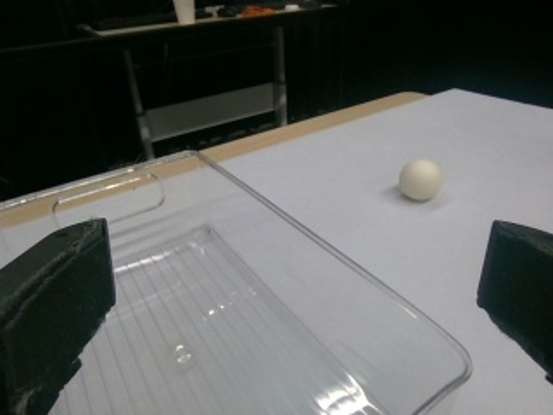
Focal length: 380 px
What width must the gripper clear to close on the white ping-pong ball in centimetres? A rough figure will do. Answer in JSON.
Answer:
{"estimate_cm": 4}
